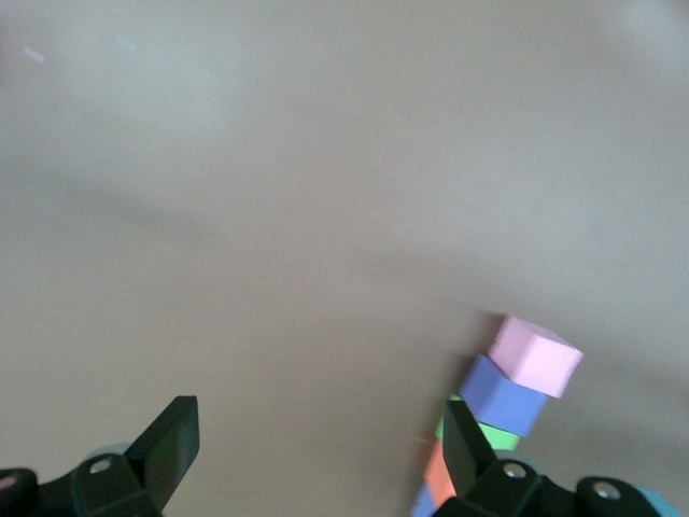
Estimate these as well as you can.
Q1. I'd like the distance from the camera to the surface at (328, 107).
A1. 44.1 centimeters.

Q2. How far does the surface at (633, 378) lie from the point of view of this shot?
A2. 53.8 centimeters.

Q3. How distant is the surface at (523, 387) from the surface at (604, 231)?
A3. 20.9 centimeters.

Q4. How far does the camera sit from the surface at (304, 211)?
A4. 46.4 centimeters.

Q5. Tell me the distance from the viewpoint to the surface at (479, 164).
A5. 46.3 centimeters.

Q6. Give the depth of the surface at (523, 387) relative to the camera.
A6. 45.6 centimeters.

